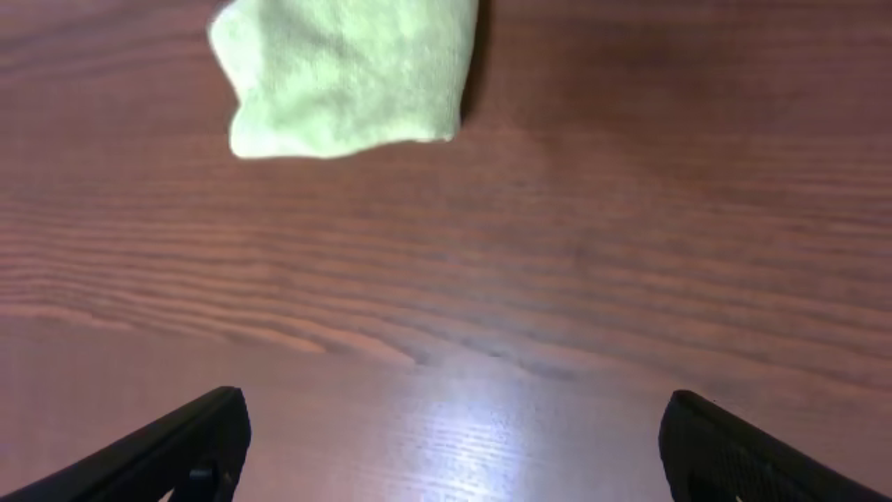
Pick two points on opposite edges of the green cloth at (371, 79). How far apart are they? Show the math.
True size ≈ 15.3 cm
Edge pixels: (229, 79), (480, 79)
Size in pixels = 480 - 229 = 251 px
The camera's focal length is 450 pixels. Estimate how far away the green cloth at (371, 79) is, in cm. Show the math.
Depth = focal length * true size / size in pixels = 450 * 15.3 / 251 = 27.4 cm
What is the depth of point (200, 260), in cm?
31.5
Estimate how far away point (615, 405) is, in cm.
24.6
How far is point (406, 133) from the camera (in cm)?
25.0
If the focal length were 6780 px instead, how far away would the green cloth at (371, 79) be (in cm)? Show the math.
Depth = focal length * true size / size in pixels = 6780 * 15.3 / 251 = 413.3 cm
